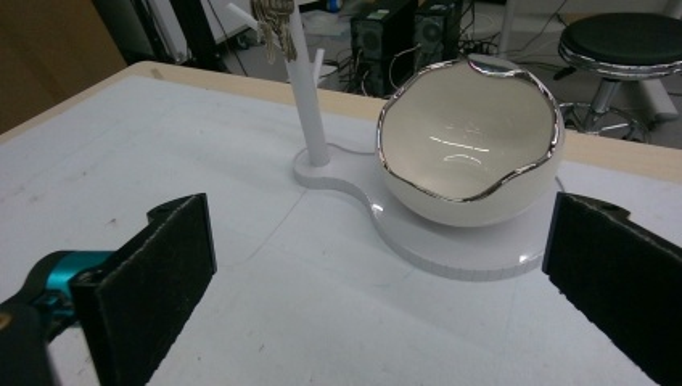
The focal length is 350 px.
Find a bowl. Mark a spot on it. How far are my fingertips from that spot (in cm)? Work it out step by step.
Where the fingertips would meet: pixel (368, 219), depth: about 11.2 cm
Bowl: pixel (470, 151), depth: about 31.2 cm
Ahead = object depth - fingertip depth = 31.2 - 11.2 = 20.0 cm
Right of the fingertips: about 10.8 cm
Down from the fingertips: about -4.6 cm
Distance = sqrt(ahead^2 + right^2 + down^2) = sqrt(20.0^2 + 10.8^2 + (-4.6)^2) = 23.2 cm
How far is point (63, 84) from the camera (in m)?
1.53
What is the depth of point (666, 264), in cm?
6.1
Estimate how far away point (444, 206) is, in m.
0.24
